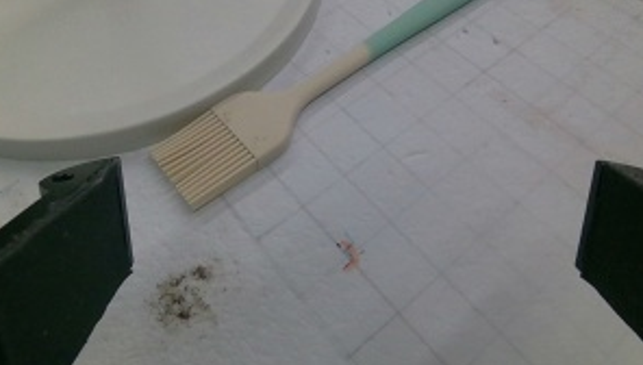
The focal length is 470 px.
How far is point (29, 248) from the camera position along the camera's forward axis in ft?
0.20

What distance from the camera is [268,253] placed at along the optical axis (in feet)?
0.52

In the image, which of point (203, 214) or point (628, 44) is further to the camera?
point (628, 44)

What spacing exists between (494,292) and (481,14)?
0.429ft

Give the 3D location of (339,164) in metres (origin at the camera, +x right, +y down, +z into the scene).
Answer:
(0.007, -0.007, 0.175)

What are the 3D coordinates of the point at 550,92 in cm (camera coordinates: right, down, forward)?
(9.3, -3.7, 19.2)

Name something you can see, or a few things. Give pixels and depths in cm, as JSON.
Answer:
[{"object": "pastry brush", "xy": [324, 87], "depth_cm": 19.0}]

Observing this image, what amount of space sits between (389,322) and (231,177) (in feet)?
0.24

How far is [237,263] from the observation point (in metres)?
0.16

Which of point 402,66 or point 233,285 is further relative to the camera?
point 402,66

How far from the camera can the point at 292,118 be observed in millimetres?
181

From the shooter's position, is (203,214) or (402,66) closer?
(203,214)

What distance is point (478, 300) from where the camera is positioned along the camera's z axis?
151 millimetres

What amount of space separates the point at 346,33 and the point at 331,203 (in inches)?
3.38

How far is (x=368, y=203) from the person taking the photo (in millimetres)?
167

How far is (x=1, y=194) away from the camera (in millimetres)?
169

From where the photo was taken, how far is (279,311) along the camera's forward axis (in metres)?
0.15

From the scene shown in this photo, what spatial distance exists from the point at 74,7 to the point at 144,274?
13.2 centimetres
